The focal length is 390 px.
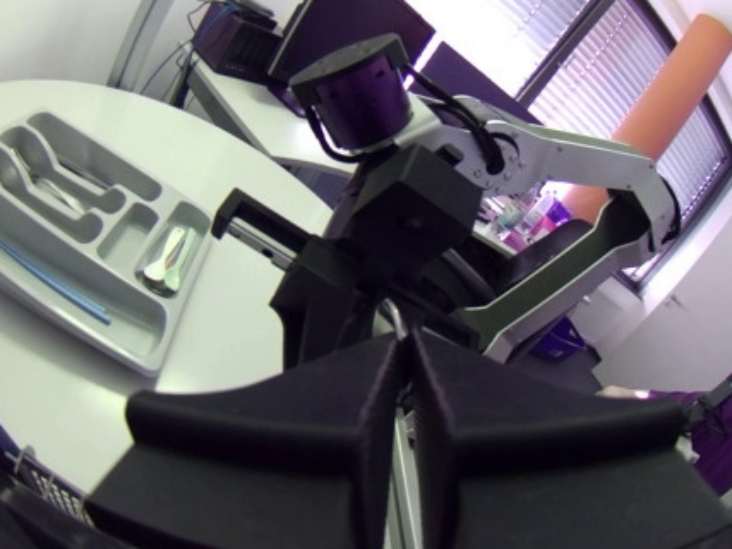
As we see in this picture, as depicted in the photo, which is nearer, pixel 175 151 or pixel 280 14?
pixel 175 151

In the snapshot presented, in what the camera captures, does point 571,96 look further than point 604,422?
Yes

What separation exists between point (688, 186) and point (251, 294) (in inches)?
135.31

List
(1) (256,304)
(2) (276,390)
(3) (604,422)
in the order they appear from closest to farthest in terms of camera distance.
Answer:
1. (3) (604,422)
2. (2) (276,390)
3. (1) (256,304)

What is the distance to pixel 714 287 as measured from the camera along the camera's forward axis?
2.13 meters

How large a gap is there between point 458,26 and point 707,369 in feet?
10.16

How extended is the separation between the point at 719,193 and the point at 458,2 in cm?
272.3

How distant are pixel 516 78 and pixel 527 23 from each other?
37.3cm

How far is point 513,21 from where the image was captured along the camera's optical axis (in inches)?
73.02

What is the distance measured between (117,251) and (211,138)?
0.46m

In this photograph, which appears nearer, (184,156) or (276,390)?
(276,390)

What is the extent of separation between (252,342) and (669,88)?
2165 mm

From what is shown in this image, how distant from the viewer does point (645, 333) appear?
8.859 feet

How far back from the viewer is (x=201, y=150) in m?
0.79

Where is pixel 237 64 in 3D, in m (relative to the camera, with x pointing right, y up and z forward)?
(-0.662, 1.013, 1.646)

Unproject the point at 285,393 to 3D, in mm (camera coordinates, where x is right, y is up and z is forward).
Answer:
(-12, -18, 57)

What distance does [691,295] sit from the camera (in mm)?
2326

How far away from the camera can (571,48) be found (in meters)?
1.89

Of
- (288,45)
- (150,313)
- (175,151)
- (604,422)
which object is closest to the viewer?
(604,422)

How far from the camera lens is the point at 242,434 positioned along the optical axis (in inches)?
1.63

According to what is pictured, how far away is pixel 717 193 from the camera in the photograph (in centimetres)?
227.2

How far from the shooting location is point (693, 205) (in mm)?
2420

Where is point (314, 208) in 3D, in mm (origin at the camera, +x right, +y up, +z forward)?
(-113, 142, 833)
